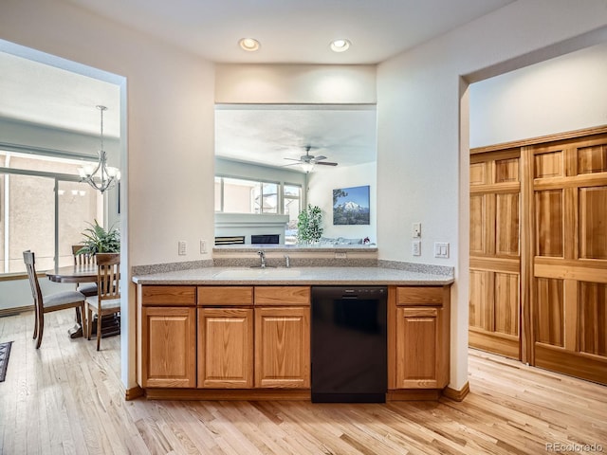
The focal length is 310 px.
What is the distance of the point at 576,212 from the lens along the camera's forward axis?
2523 mm

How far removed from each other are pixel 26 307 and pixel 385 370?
5.08 meters

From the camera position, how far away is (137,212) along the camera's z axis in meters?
2.32

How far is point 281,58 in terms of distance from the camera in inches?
103

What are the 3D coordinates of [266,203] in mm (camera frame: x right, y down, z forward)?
(-965, -623, 7988)

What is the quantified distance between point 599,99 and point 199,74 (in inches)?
126

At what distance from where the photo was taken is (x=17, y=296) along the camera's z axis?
437 centimetres

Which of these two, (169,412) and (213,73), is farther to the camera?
(213,73)

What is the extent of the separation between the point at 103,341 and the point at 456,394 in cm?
350

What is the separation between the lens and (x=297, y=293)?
7.18ft

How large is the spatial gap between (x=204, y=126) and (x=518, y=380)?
337 centimetres

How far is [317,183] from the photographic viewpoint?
28.5ft

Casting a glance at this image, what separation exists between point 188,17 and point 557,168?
3.12 metres

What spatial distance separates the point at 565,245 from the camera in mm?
2580

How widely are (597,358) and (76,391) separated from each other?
4.04m

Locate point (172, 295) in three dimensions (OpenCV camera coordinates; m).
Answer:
(-0.93, 0.48, 2.19)

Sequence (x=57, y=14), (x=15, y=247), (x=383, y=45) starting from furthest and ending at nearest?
1. (x=15, y=247)
2. (x=383, y=45)
3. (x=57, y=14)

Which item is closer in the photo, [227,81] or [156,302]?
[156,302]

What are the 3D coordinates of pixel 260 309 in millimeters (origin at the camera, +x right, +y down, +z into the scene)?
(-305, 579, 2189)

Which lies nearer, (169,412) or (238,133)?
(169,412)

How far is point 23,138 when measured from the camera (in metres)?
4.35

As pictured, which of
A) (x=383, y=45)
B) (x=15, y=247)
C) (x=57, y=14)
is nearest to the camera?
(x=57, y=14)

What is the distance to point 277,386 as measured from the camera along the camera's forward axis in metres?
2.18
